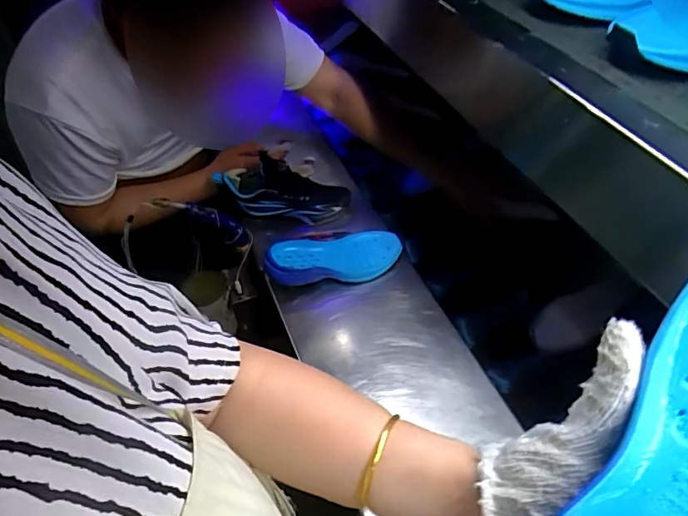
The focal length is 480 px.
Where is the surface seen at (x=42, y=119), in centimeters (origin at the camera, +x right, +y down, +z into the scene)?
(-42.9, -19.7, 67.3)

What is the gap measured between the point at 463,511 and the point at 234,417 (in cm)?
15.1

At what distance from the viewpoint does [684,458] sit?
208 millimetres

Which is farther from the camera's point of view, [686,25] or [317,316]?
[317,316]

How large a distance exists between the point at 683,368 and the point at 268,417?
8.93 inches

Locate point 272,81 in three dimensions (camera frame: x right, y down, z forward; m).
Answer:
(-0.131, -0.324, 0.877)

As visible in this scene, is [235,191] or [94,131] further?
[235,191]

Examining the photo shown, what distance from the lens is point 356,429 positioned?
29.3 cm

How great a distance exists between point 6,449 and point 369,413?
7.73 inches

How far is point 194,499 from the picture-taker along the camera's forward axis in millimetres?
200

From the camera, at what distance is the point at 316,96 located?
80.9cm

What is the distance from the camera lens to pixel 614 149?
0.408 meters

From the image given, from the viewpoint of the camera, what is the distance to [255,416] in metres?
0.312

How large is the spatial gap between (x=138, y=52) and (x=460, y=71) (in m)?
0.710

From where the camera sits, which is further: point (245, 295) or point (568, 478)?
point (245, 295)

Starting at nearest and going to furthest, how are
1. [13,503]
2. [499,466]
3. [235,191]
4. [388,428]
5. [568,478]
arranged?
1. [13,503]
2. [568,478]
3. [499,466]
4. [388,428]
5. [235,191]

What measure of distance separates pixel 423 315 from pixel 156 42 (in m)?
0.824

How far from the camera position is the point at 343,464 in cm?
29.1

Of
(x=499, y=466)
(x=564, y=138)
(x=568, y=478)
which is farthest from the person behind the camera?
(x=564, y=138)

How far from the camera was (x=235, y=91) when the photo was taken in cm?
102.6

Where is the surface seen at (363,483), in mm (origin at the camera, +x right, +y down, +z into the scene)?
(12, 135, 289)

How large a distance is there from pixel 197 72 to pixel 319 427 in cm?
97.9

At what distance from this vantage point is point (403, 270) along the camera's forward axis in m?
0.828
